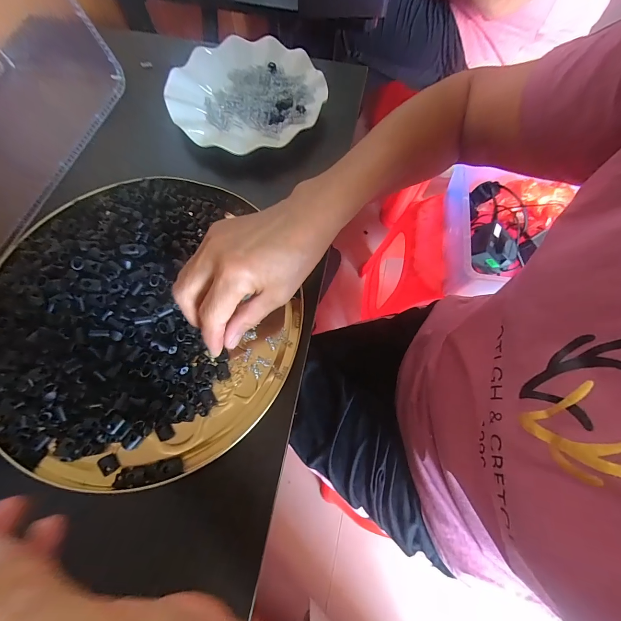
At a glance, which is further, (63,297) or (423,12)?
(423,12)

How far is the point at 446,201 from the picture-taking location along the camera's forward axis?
64.5cm

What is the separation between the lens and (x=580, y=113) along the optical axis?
209 millimetres

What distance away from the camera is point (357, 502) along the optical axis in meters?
0.390

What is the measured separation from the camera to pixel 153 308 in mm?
271

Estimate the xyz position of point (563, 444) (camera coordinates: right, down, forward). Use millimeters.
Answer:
(140, 75, 171)

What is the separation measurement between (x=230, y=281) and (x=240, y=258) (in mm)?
17

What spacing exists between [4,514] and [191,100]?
427 mm

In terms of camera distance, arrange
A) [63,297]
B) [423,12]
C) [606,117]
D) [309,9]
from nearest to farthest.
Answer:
[606,117]
[63,297]
[309,9]
[423,12]

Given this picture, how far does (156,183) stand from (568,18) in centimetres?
83.6

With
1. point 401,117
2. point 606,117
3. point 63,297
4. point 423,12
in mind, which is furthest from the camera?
point 423,12

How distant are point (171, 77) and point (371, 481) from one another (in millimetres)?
547

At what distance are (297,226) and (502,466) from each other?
0.714 ft

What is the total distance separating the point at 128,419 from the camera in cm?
25.5

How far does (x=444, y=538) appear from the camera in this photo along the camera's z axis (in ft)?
1.058

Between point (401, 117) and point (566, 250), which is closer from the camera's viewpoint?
point (566, 250)

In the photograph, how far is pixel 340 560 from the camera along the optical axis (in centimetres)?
86.8

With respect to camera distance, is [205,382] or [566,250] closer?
[566,250]

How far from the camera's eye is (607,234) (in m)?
0.179

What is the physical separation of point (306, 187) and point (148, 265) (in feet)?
0.522

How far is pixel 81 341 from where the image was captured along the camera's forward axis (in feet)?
0.804

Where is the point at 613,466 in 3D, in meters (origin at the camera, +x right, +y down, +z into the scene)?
(0.146, 0.075, 0.148)

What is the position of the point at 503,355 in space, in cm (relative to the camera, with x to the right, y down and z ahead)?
(14.5, 3.4, 23.1)
